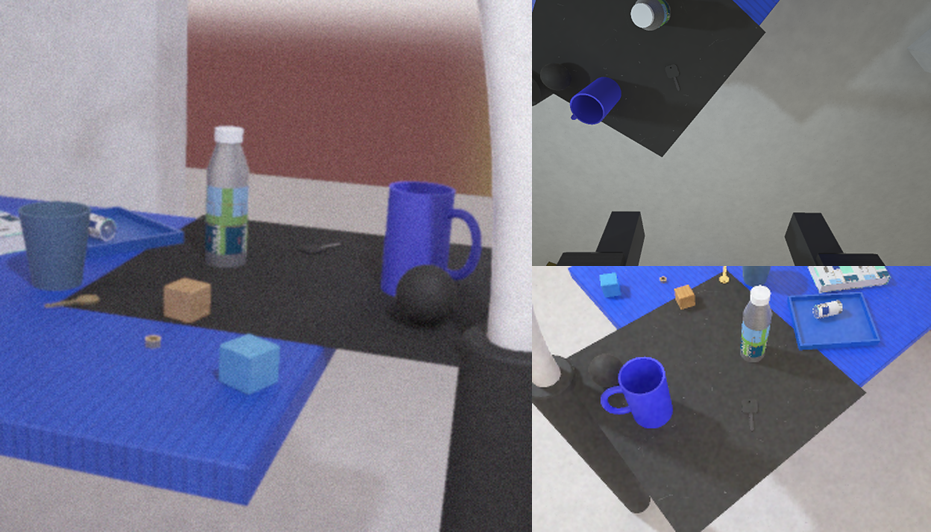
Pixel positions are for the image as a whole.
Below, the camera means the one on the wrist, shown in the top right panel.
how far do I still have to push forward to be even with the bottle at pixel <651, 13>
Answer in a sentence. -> Along where the gripper points, the separation between its tips and the bottle at pixel <651, 13> is 292 millimetres.
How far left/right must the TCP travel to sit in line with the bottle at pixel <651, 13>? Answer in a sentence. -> Taken left-right from the claw, the bottle at pixel <651, 13> is located 75 millimetres left.
